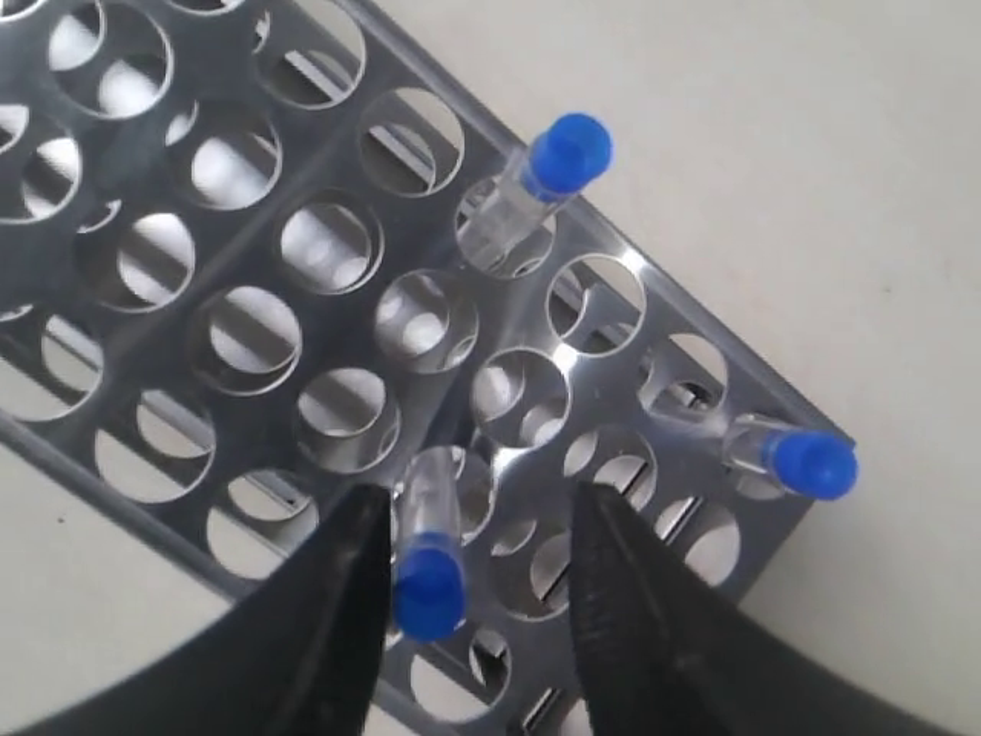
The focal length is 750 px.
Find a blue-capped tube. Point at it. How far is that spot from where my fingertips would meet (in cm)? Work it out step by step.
Where the fingertips would meet: pixel (484, 536), depth ~ 12.0 cm
Blue-capped tube: pixel (813, 463), depth ~ 14.3 cm
Forward = object depth - fingertip depth = 14.3 - 12.0 = 2.3 cm
Right of the fingertips ~ 6.2 cm
Down from the fingertips ~ -0.8 cm
Straight-line distance = sqrt(forward**2 + right**2 + down**2) = sqrt(2.3**2 + 6.2**2 + (-0.8)**2) = 6.7 cm
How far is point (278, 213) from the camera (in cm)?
15.3
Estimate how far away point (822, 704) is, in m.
0.064
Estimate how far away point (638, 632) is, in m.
0.082
